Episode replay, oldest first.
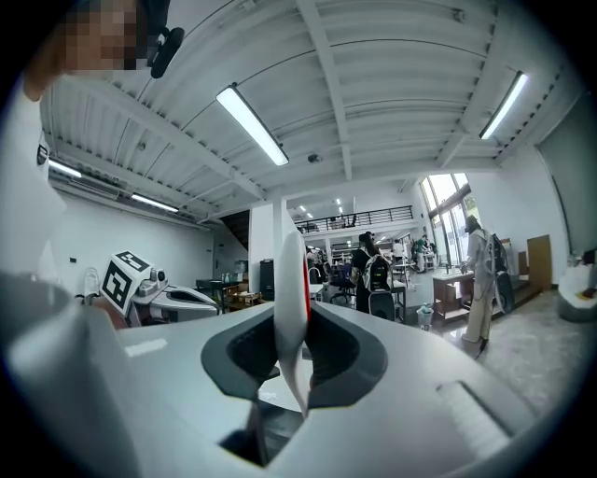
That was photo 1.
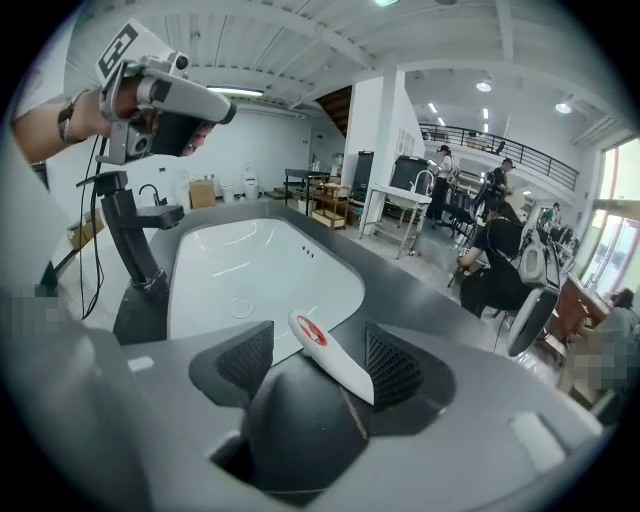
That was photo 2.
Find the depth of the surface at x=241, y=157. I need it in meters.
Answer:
3.75 m
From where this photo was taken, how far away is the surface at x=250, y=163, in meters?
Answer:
3.99 m
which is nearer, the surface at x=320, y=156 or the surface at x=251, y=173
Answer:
The surface at x=251, y=173
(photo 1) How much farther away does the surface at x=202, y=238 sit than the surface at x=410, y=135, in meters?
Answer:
3.12 m
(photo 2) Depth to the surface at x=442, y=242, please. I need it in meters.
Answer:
1.79 m
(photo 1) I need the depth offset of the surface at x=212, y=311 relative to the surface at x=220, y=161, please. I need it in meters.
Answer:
-1.82 m
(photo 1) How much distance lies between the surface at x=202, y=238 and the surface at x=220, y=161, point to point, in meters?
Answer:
3.76 m
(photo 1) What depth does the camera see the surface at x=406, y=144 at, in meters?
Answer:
1.74 m
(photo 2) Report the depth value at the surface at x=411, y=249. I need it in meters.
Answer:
2.00 m
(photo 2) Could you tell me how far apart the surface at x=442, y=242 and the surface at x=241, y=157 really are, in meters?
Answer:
5.20 m
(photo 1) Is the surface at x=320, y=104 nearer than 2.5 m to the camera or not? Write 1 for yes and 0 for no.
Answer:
1
